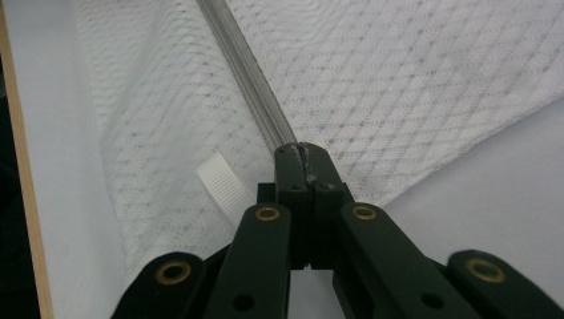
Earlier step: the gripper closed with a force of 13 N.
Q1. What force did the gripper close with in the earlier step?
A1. 13 N

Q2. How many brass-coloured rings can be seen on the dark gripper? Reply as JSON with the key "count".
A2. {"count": 4}

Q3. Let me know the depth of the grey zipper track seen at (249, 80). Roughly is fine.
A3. 5 inches

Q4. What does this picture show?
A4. A dark gripper is at a grey zipper-like strip on white mesh fabric, which lies on a pale surface.

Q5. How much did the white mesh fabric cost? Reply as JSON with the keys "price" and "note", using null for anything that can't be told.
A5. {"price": null, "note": "The price can't be told from the photo."}

